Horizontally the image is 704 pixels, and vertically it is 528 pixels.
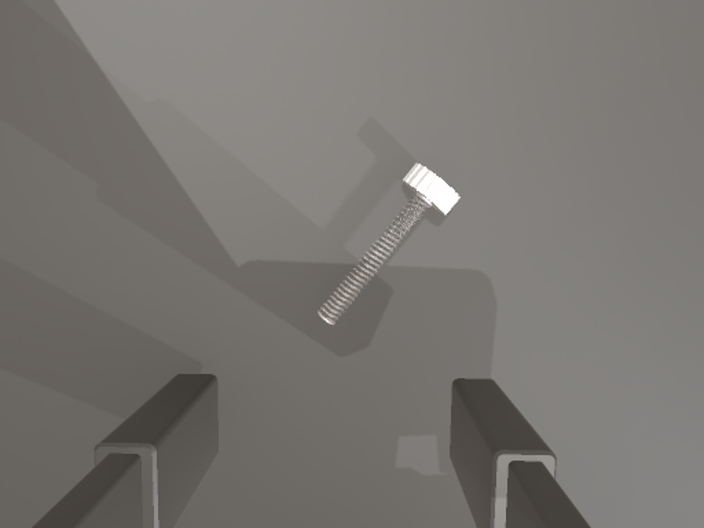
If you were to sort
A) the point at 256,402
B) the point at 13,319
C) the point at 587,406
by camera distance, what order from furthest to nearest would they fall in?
the point at 587,406 → the point at 256,402 → the point at 13,319

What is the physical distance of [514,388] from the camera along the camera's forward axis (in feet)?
0.455

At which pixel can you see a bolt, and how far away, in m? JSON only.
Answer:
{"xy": [359, 277], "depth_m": 0.106}

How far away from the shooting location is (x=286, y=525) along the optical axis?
0.136 m

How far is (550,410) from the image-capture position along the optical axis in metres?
0.145

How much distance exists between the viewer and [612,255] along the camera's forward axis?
0.131 meters

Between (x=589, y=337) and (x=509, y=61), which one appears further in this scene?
(x=589, y=337)

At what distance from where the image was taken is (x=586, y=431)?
152 millimetres

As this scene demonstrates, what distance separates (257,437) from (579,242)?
0.315ft

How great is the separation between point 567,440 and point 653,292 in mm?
52

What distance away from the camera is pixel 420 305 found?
0.122 m

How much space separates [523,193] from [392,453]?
0.254 feet

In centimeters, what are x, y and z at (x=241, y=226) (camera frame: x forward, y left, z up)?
(10.4, 2.3, 0.8)

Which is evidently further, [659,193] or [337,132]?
[659,193]

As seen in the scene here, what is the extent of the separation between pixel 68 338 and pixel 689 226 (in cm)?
15.7

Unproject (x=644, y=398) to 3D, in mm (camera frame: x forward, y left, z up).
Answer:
(153, -91, -42)

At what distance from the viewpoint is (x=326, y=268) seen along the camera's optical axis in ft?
0.369

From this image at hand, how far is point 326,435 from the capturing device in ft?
0.422
